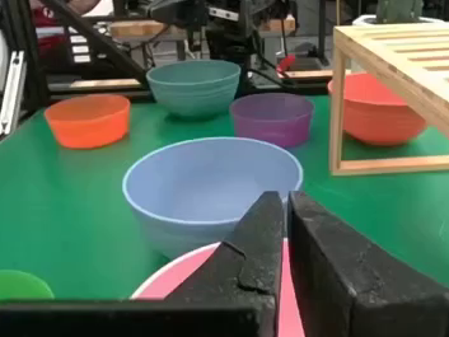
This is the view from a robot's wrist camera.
jaw tip to the orange bowl at pixel [383, 123] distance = 40.7 cm.
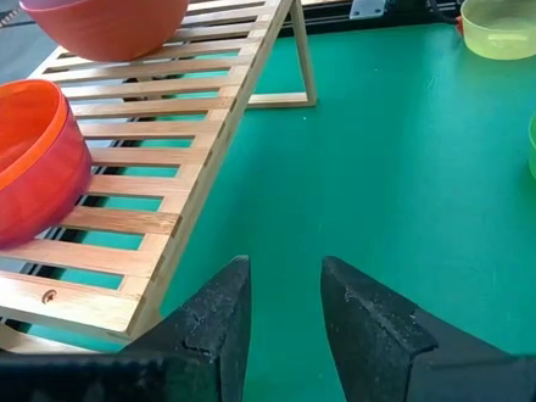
jaw tip to the orange bowl at pixel [113, 27] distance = 27.6 cm.
